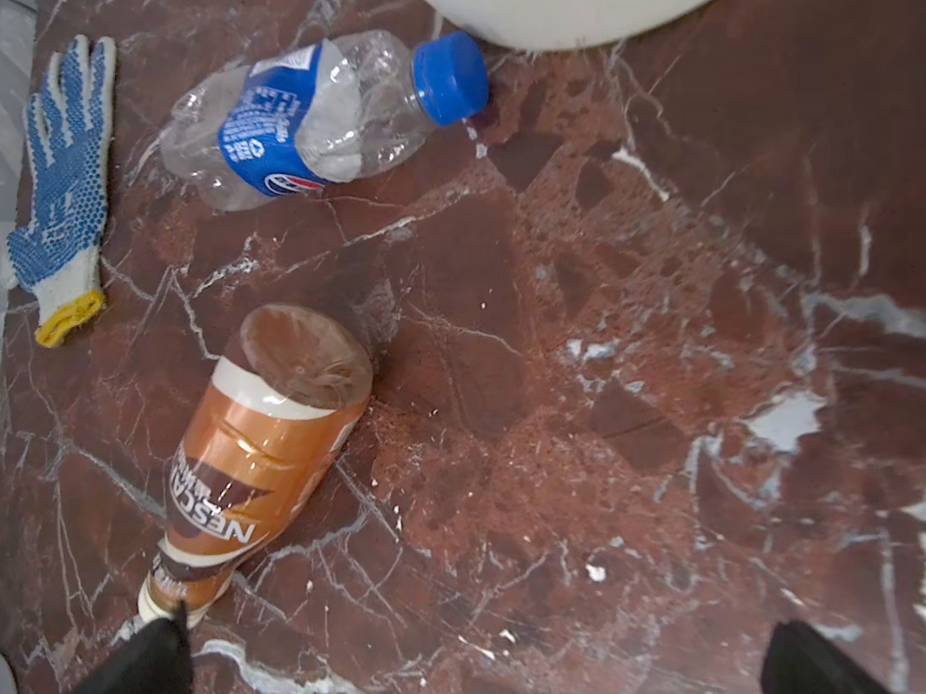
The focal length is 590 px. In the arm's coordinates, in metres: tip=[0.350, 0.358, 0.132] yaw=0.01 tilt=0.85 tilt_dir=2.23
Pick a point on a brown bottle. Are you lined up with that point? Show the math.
Brown bottle: pixel (285, 400)
Going straight down, the gripper lands at: (666, 533)
Gap right in the picture ≈ -0.113 m
Gap up in the picture ≈ 0.041 m
Picture right, in the arm's axes = (cos(yaw), sin(yaw)) = (cos(0.01), sin(0.01)) = (1.000, 0.010)
Picture up, in the arm's axes = (-sin(yaw), cos(yaw)) = (-0.010, 1.000)
Move = gap right × picture right + gap up × picture up = -0.113 × (1.000, 0.010) + 0.041 × (-0.010, 1.000) = (-0.113, 0.040) m
Target = tip + move = (0.350, 0.358) + (-0.113, 0.040) = (0.237, 0.398) m
Length of the move = √((-0.113)² + 0.040²) = 0.120 m
Lined up (within 0.02 m)? 0.120 ≥ 0.02, so no
